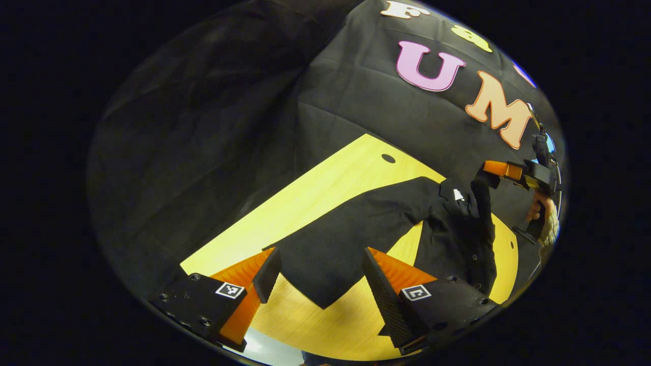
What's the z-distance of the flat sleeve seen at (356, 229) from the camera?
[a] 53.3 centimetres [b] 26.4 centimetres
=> [b]
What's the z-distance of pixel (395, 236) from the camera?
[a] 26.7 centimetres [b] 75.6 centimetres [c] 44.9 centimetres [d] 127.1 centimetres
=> [a]
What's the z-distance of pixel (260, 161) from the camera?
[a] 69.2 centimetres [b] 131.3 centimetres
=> [a]
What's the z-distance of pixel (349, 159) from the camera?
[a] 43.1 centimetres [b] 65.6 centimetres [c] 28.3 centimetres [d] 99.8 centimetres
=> [a]
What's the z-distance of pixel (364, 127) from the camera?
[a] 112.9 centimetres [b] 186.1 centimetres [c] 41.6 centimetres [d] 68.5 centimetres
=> [d]
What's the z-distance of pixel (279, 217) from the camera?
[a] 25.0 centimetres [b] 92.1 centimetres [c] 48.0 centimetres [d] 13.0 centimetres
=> [a]
